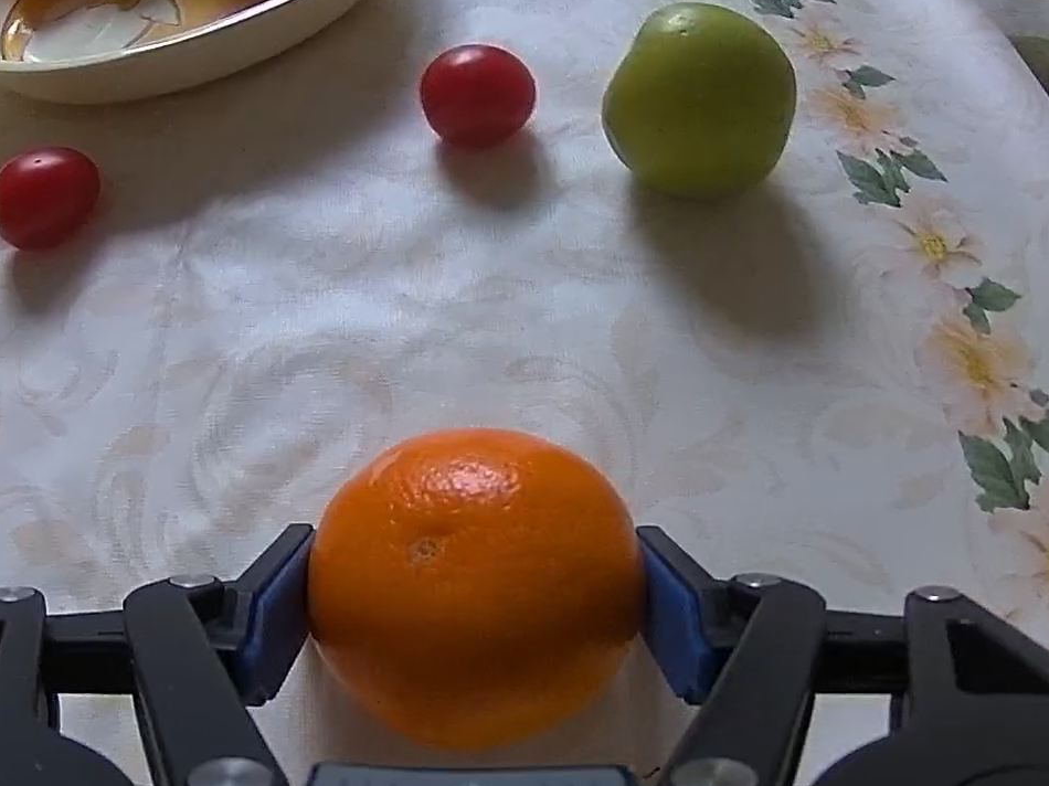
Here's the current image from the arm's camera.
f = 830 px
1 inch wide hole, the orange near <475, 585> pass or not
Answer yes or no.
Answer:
no
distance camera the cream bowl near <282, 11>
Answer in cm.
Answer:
22.5 centimeters
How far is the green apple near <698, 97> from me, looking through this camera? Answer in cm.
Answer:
18.6 centimeters
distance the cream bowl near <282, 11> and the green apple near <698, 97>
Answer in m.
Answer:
0.124 meters
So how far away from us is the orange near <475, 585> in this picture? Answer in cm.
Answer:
10.6 centimeters
